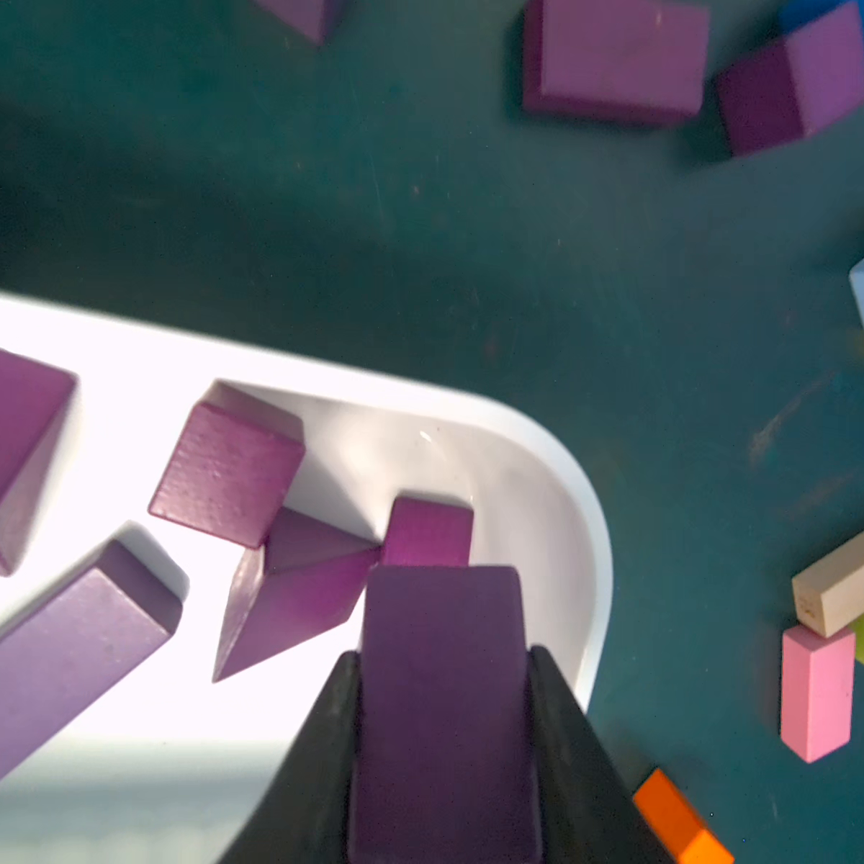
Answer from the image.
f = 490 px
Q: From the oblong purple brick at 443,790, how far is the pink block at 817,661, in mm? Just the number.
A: 243
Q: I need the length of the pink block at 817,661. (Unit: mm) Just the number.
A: 62
